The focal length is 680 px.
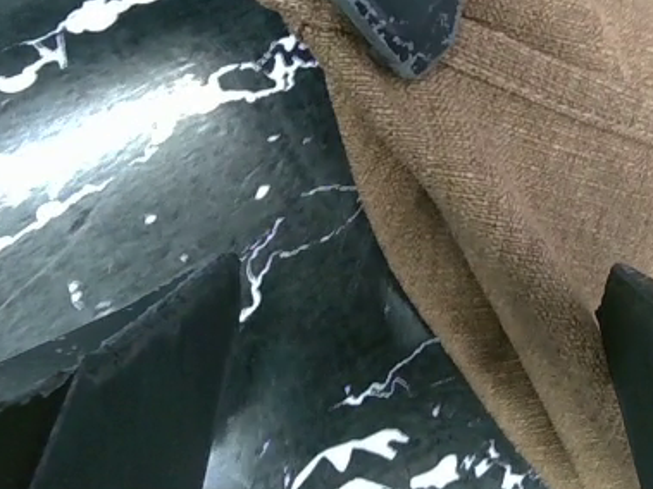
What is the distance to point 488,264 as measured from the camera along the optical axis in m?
0.151

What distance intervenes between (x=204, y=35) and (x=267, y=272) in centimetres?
6.8

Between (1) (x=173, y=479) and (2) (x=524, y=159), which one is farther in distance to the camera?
(2) (x=524, y=159)

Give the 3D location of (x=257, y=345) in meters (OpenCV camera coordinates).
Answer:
(-0.018, 0.027, 0.189)

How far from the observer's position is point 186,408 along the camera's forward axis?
0.127m

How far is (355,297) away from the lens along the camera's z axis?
0.626 feet

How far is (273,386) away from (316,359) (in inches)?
0.53

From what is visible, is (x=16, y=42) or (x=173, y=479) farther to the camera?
(x=16, y=42)

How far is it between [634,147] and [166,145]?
4.99 inches

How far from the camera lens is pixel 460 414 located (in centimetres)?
19.3

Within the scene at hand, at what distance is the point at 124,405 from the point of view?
0.103 metres

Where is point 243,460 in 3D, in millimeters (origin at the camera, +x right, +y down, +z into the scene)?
(-21, 57, 189)

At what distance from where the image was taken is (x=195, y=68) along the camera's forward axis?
188 millimetres

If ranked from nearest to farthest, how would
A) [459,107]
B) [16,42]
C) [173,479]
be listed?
[173,479]
[459,107]
[16,42]

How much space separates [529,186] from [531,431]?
0.059m

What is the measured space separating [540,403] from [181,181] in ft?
0.358

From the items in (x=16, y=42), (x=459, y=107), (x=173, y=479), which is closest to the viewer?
(x=173, y=479)

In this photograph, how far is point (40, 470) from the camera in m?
0.082

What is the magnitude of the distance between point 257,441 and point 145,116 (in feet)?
0.303

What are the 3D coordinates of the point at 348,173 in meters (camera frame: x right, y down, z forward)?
(0.007, -0.020, 0.191)

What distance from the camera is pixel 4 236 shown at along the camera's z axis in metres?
0.185

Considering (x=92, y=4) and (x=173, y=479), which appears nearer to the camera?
(x=173, y=479)

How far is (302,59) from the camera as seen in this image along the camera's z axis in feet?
0.624
